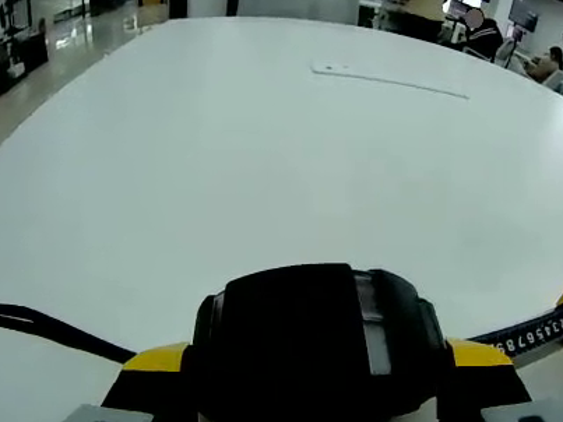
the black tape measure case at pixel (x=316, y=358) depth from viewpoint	72 mm.
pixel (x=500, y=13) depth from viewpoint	3747 mm.
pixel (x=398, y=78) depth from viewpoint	426 mm.
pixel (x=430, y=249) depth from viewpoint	184 mm.
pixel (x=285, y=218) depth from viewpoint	203 mm.
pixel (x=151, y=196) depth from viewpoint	214 mm.
